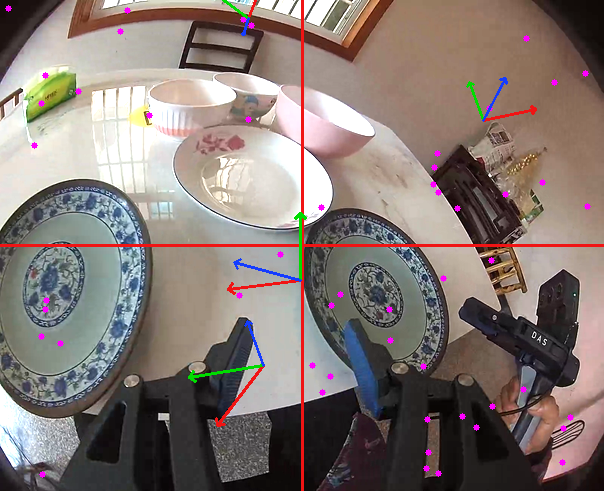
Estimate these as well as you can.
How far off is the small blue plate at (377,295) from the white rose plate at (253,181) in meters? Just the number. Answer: 0.189
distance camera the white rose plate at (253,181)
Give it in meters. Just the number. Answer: 0.254
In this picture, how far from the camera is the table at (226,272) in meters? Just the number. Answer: 0.185
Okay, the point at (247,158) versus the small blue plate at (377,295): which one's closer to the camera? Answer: small blue plate at (377,295)
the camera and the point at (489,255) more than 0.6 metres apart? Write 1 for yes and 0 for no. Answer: 1
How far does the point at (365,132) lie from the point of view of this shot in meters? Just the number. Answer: 0.298
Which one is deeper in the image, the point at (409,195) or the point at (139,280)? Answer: point at (409,195)
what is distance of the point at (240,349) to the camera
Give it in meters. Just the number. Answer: 0.090
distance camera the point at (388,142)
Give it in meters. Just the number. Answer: 0.590
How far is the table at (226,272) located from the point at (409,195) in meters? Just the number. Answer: 0.404
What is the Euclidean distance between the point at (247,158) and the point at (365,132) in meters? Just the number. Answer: 0.178
